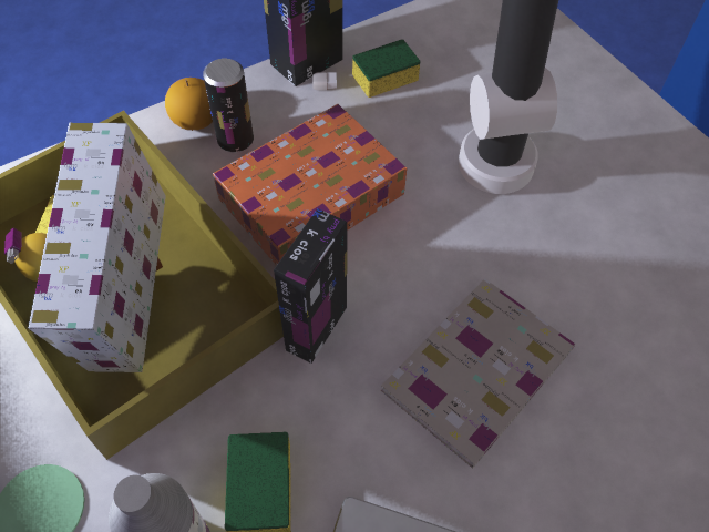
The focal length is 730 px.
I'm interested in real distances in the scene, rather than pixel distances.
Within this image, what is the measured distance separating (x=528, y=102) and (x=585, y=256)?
0.218 metres

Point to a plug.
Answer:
[325, 81]

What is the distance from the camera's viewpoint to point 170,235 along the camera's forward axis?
975 millimetres

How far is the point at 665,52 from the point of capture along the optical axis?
2234mm

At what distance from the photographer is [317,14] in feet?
3.464

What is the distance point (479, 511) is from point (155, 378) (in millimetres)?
398

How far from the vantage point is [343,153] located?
986 mm

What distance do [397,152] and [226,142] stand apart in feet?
0.800

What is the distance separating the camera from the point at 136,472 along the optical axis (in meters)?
0.807

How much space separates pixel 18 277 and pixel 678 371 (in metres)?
0.827

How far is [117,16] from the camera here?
2.295 m

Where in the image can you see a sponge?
(258, 483)

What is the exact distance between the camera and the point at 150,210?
83.9 centimetres

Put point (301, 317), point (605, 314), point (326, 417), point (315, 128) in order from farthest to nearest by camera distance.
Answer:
point (315, 128)
point (605, 314)
point (326, 417)
point (301, 317)

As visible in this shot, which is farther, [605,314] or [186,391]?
[605,314]

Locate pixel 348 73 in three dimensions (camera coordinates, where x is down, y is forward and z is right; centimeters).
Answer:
(-30.1, 114.9, -1.0)

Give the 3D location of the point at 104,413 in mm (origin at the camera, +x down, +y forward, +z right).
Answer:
(169, 840, -286)

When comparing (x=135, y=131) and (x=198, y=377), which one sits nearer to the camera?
(x=198, y=377)

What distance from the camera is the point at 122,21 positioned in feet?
7.484
